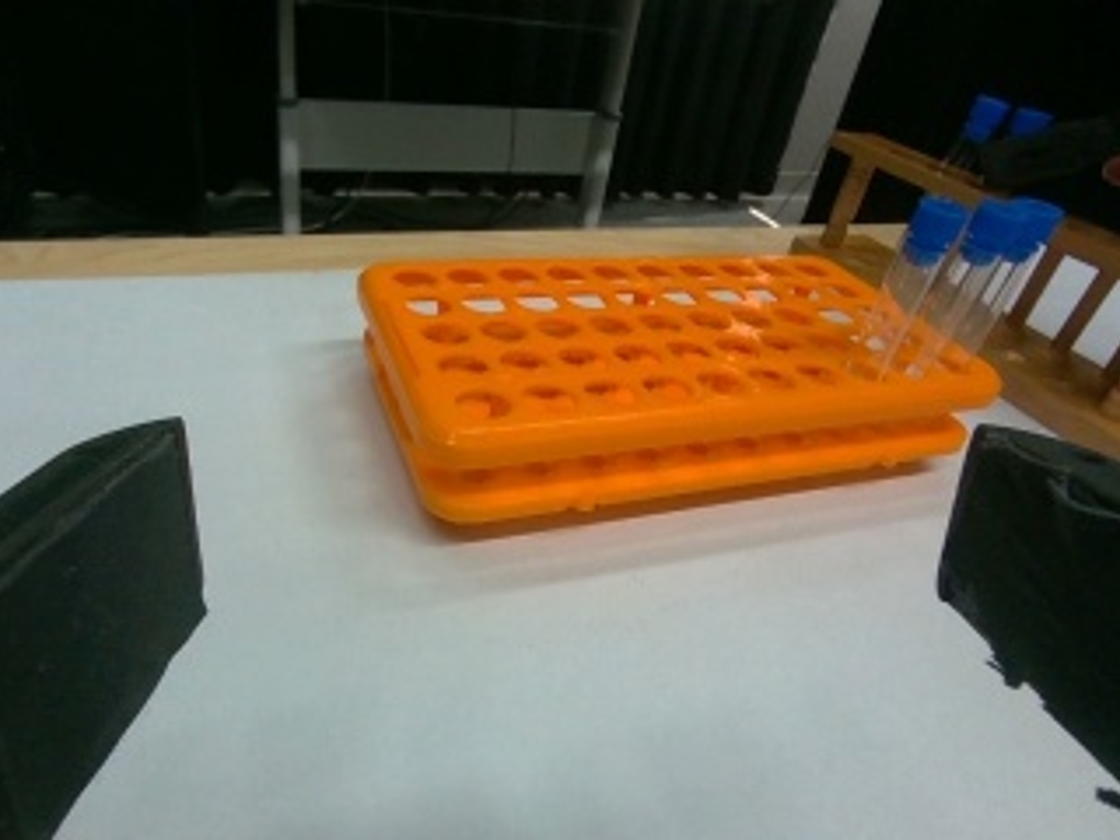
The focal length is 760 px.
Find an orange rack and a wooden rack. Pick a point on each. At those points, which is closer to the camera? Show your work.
Orange rack: pixel (593, 379), depth ≈ 26.4 cm
Wooden rack: pixel (1093, 400), depth ≈ 37.6 cm
Compare the depths: 26.4 < 37.6
Closer: orange rack
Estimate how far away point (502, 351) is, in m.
0.272
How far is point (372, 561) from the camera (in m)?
0.247
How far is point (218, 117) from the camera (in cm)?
198.4
